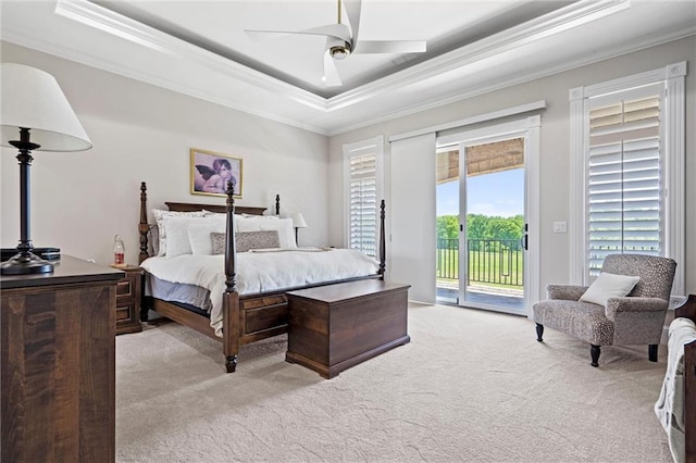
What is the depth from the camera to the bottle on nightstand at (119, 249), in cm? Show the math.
Opposite edges: (119, 235), (118, 267)
True size across the view ~ 35.2 cm
Size in the image = sqrt((119 - 118)**2 + (267 - 235)**2) = 32 px
Focal length ~ 350 px
Depth = focal length * true size / size in the image = 350 * 35.2 / 32 = 385.0 cm
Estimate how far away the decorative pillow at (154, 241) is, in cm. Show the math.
Opposite edges: (153, 223), (153, 256)
True size across the view ~ 39.3 cm
Size in the image = 256 - 223 = 33 px
Depth = focal length * true size / size in the image = 350 * 39.3 / 33 = 416.8 cm
